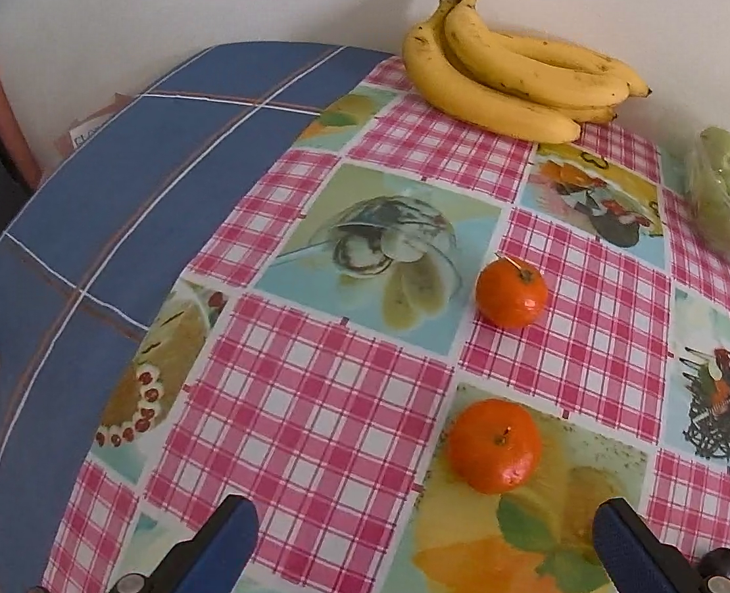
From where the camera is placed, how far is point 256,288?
0.720 ft

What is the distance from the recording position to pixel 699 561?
0.121 m

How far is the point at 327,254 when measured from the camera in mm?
230

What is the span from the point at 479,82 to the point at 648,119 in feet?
0.607

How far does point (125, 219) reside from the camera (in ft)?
0.867

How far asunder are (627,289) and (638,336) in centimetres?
3.3

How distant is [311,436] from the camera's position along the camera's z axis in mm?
175

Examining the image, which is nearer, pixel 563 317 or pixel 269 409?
pixel 269 409

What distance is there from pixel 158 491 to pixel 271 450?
0.063 metres

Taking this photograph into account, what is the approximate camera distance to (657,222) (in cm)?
24.8

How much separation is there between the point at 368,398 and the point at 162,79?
475 millimetres

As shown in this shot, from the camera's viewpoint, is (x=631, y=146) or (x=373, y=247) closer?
(x=373, y=247)

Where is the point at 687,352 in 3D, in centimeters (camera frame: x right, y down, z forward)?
(19.7, 2.4, 18.9)

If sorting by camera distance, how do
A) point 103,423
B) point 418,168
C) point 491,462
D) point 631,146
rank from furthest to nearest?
point 631,146 > point 418,168 > point 103,423 > point 491,462

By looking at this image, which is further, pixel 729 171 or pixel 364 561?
pixel 729 171

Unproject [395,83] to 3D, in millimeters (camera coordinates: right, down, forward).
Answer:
(21, -205, 346)

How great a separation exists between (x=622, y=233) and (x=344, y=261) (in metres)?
0.188

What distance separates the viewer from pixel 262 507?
0.157 meters

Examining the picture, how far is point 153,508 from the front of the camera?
0.513 ft

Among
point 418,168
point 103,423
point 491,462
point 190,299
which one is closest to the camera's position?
point 491,462

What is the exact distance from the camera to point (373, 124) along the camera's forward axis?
0.302m

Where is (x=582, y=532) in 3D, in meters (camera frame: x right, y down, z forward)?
(0.099, 0.105, 0.142)

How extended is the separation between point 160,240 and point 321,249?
0.115m
